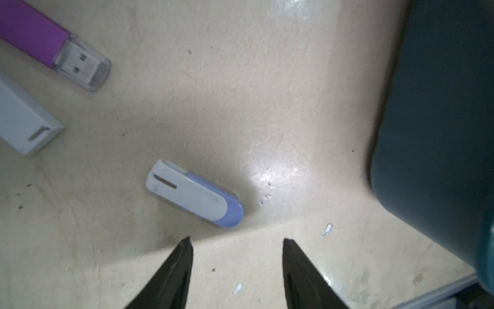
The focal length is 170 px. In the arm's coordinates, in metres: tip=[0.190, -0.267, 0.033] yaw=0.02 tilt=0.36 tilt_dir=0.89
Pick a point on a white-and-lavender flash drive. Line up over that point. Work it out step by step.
White-and-lavender flash drive: pixel (194, 194)
Where the gripper would land: (233, 225)
Error right in the picture ≈ -0.024 m
Error up in the picture ≈ 0.025 m
Picture right, in the arm's axes = (cos(yaw), sin(yaw)) = (cos(0.02), sin(0.02)) = (1.000, 0.020)
Picture up, in the arm's axes = (-sin(yaw), cos(yaw)) = (-0.020, 1.000)
Move = error right × picture right + error up × picture up = -0.024 × (1.000, 0.020) + 0.025 × (-0.020, 1.000) = (-0.025, 0.025) m
Goal = tip + move = (0.190, -0.267) + (-0.025, 0.025) = (0.165, -0.242) m
Length of the move = √((-0.025)² + 0.025²) = 0.035 m
Lined up to begin with (within 0.02 m)? 0.035 ≥ 0.02, so no
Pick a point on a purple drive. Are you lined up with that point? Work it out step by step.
Purple drive: pixel (53, 45)
Where the gripper would land: (233, 225)
Error right in the picture ≈ -0.079 m
Error up in the picture ≈ 0.095 m
Picture right, in the arm's axes = (cos(yaw), sin(yaw)) = (cos(0.02), sin(0.02)) = (1.000, 0.020)
Picture up, in the arm's axes = (-sin(yaw), cos(yaw)) = (-0.020, 1.000)
Move = error right × picture right + error up × picture up = -0.079 × (1.000, 0.020) + 0.095 × (-0.020, 1.000) = (-0.081, 0.093) m
Goal = tip + move = (0.190, -0.267) + (-0.081, 0.093) = (0.109, -0.174) m
Length of the move = √((-0.081)² + 0.093²) = 0.123 m
Lined up (within 0.02 m)? 0.123 ≥ 0.02, so no
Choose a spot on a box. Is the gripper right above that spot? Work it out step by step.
Box: pixel (440, 120)
Where the gripper would land: (233, 225)
Error right in the picture ≈ 0.095 m
Error up in the picture ≈ 0.065 m
Picture right, in the arm's axes = (cos(yaw), sin(yaw)) = (cos(0.02), sin(0.02)) = (1.000, 0.020)
Picture up, in the arm's axes = (-sin(yaw), cos(yaw)) = (-0.020, 1.000)
Move = error right × picture right + error up × picture up = 0.095 × (1.000, 0.020) + 0.065 × (-0.020, 1.000) = (0.094, 0.067) m
Goal = tip + move = (0.190, -0.267) + (0.094, 0.067) = (0.284, -0.200) m
Length of the move = √(0.094² + 0.067²) = 0.115 m
Lined up (within 0.02 m)? 0.115 ≥ 0.02, so no
